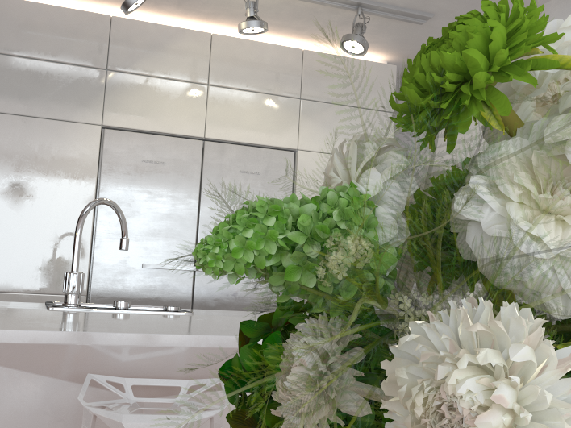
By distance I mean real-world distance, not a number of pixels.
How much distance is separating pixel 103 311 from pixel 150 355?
1.60ft

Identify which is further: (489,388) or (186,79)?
(186,79)

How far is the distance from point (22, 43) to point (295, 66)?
1528mm

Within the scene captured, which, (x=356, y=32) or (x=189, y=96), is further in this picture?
(x=189, y=96)

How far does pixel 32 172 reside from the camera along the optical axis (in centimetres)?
374

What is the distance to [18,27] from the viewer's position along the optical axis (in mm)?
3768

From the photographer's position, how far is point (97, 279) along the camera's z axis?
12.5 feet

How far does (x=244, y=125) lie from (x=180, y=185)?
52cm

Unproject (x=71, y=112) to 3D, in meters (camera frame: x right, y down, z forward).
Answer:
(-1.14, -0.54, 3.82)

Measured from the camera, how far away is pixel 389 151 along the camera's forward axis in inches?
13.1

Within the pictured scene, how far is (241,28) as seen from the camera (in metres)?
3.44

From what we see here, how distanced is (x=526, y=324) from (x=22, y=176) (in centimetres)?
378

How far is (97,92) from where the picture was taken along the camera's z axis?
3.88m

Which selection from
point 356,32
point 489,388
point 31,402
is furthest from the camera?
point 356,32

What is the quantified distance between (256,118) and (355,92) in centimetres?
387

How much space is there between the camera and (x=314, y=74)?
4.31 metres

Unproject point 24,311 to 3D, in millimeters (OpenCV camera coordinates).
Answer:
(-820, 306, 2269)

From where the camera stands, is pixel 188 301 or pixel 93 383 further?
pixel 188 301

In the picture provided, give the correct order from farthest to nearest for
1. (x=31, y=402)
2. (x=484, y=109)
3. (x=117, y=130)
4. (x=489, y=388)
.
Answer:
(x=117, y=130) → (x=31, y=402) → (x=484, y=109) → (x=489, y=388)

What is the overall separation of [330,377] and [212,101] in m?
3.88

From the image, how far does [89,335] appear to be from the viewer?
194cm

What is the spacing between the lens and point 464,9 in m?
3.71

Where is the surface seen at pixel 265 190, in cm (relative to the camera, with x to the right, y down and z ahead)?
(-11, -14, 417)
